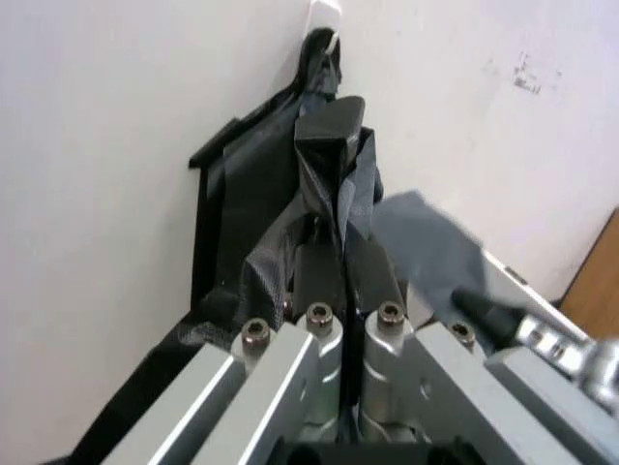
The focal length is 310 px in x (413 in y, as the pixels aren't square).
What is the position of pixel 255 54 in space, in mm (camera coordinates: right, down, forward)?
(-70, -177, 413)

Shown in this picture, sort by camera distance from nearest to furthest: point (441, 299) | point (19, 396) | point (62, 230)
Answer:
point (441, 299) < point (62, 230) < point (19, 396)

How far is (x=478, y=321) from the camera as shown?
196mm

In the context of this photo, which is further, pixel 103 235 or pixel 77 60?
pixel 103 235

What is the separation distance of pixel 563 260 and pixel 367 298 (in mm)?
1624

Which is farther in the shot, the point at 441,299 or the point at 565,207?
the point at 565,207

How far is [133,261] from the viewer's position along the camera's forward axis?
0.44 m

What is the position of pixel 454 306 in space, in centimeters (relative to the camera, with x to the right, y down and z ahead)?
(9.4, 3.5, 20.3)

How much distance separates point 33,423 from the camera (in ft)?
1.52

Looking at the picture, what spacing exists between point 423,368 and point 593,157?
4.466ft

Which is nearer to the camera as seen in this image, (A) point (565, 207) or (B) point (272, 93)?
(B) point (272, 93)

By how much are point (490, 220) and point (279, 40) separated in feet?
2.44

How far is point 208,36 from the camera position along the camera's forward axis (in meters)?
0.38

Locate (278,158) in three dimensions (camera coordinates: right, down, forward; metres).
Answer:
(-0.042, -0.078, 0.433)

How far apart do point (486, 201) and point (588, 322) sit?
107.7 cm

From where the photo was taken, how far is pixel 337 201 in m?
0.12

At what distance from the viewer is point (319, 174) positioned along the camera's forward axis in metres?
0.12

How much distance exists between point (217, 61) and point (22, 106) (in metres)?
0.20

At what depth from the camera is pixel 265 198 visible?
1.465 ft

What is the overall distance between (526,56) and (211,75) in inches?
26.48

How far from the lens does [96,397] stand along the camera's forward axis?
19.63 inches

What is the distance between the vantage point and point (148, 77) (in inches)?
14.34

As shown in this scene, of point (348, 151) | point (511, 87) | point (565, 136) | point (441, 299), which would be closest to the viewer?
point (348, 151)
